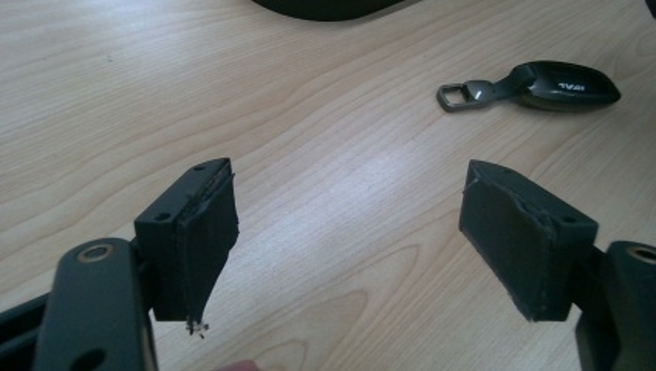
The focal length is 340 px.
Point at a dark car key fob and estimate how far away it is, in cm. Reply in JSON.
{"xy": [560, 87], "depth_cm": 23.6}
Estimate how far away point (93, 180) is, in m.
0.172
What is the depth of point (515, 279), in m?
0.083
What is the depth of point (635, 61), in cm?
30.3
